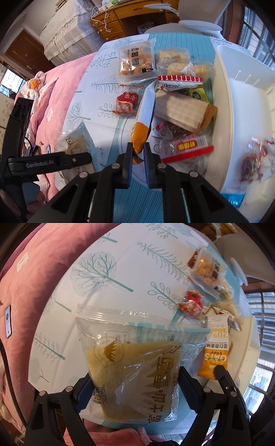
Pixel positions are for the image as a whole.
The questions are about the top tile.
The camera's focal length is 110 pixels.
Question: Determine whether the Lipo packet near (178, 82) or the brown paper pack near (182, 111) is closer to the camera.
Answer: Lipo packet

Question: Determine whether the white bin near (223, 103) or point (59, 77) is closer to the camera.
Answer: white bin near (223, 103)

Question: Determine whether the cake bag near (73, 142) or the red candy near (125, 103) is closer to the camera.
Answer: cake bag

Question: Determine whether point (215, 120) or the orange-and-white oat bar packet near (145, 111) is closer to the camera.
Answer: orange-and-white oat bar packet near (145, 111)

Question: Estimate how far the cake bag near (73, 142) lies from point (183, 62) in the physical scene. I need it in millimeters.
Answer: 236

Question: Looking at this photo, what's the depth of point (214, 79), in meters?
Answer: 0.159

